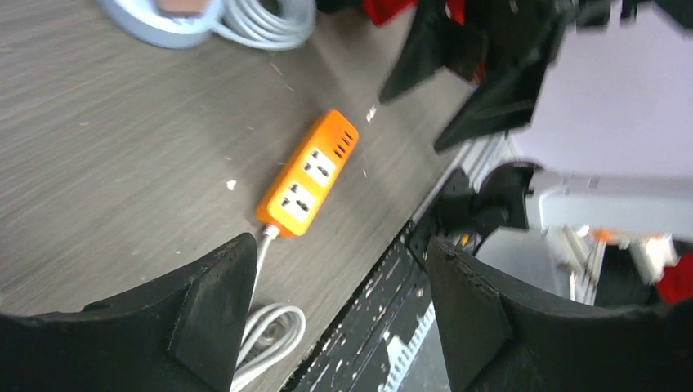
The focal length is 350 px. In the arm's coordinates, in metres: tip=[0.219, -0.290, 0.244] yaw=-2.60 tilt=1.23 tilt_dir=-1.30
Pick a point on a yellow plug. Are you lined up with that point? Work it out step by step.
Yellow plug: pixel (292, 200)
Spot straight below the gripper: (192, 268)
Gap right in the picture ≈ 0.083 m
Gap up in the picture ≈ 0.072 m
Picture right, in the arm's axes = (cos(yaw), sin(yaw)) = (cos(-2.60), sin(-2.60)) = (-0.857, -0.516)
Picture up, in the arm's axes = (-sin(yaw), cos(yaw)) = (0.516, -0.857)
Move = gap right · picture right + gap up · picture up = 0.083 · (-0.857, -0.516) + 0.072 · (0.516, -0.857) = (-0.034, -0.105) m
New position = tip + move = (0.219, -0.290) + (-0.034, -0.105) = (0.185, -0.395) m
Distance to move = √((-0.034)² + (-0.105)²) = 0.110 m
Lined up (within 0.02 m)? 0.110 ≥ 0.02, so no
